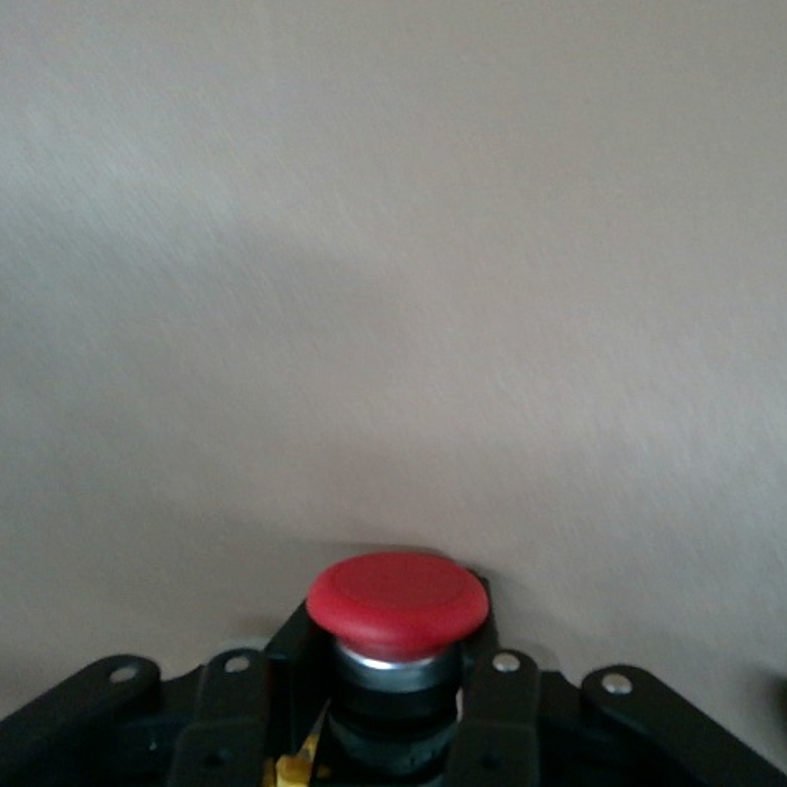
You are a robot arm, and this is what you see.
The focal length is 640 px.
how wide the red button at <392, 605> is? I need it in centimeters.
About 4 centimeters.

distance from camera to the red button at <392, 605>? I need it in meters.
About 0.13 meters.

